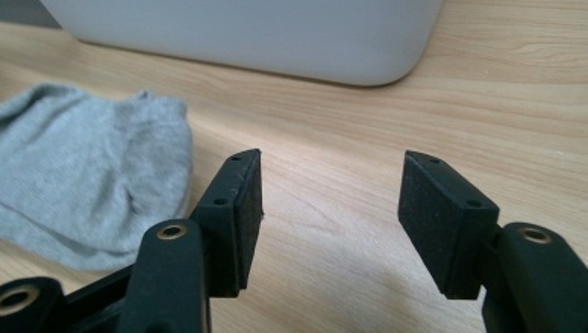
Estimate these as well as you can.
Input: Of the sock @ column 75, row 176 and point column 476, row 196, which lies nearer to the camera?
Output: Point column 476, row 196.
